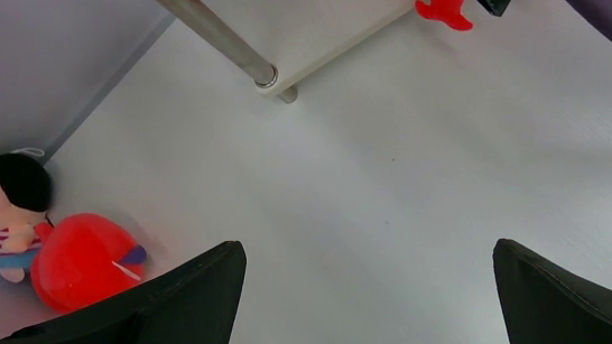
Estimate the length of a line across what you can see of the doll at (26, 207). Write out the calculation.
Actual span ≈ 15.9 cm
Endpoints: (26, 155), (26, 270)
Span in pixels = 270 − 155 = 115 px
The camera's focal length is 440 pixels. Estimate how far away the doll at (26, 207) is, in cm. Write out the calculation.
Depth = focal length × actual span ÷ span in pixels = 440 × 15.9 ÷ 115 = 60.8 cm
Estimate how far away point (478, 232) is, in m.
0.490
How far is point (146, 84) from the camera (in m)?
0.624
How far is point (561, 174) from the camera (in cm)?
47.6
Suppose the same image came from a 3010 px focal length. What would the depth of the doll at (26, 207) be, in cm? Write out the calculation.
Depth = focal length × actual span ÷ span in pixels = 3010 × 15.9 ÷ 115 = 416.2 cm
